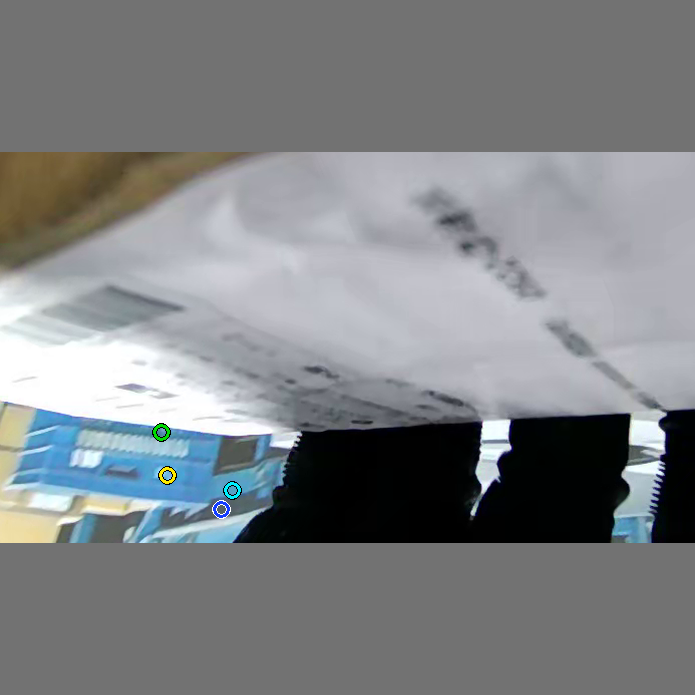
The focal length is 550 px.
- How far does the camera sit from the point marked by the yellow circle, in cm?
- Looks like 53.0 centimeters.
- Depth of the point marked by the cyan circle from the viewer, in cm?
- Its depth is about 51.5 centimeters.
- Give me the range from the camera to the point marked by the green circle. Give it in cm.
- Its depth is about 54.3 centimeters.
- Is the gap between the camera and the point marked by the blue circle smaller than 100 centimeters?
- Yes
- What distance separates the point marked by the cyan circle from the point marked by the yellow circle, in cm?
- roughly 6.2 centimeters
